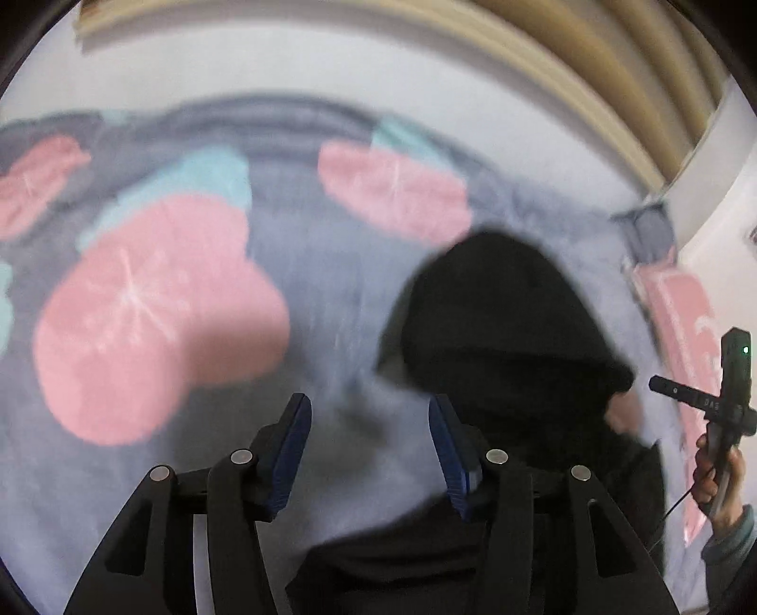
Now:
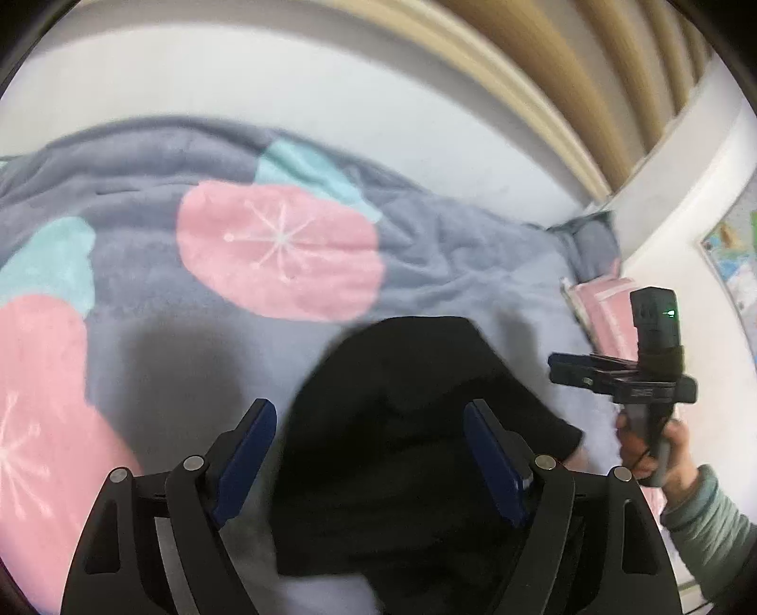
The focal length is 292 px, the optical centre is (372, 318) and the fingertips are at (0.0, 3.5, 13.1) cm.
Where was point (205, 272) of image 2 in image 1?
[342, 196]
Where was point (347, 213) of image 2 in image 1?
[443, 175]
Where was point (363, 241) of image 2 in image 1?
[456, 195]
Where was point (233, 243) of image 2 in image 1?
[361, 183]
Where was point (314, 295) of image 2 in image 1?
[422, 223]
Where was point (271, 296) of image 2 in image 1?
[392, 218]
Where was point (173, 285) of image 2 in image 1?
[318, 200]
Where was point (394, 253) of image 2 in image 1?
[481, 207]
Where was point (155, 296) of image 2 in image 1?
[304, 205]
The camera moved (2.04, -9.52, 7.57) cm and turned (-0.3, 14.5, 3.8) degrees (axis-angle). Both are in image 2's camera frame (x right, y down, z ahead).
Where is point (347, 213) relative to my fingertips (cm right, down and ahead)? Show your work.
Same point in image 1: (443, 175)
Lens distortion: too large to triangulate
Depth ≈ 32.7 cm
Right of the camera ≈ -3.0 cm
Down from the camera ≈ -12.4 cm
From the fingertips = (right, down, depth) - fingertips = (-3.0, -12.4, 32.7) - (0.0, 3.5, 13.1) = (-3.0, -15.9, 19.6) cm
Between the fingers? no
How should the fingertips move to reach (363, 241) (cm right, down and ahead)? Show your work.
Same point in image 1: (456, 195)
Lens distortion: too large to triangulate
Depth ≈ 32.2 cm
Right of the camera ≈ -1.1 cm
Down from the camera ≈ -8.7 cm
From the fingertips = (right, down, depth) - fingertips = (-1.1, -8.7, 32.2) - (0.0, 3.5, 13.1) = (-1.1, -12.2, 19.1) cm
Between the fingers? no
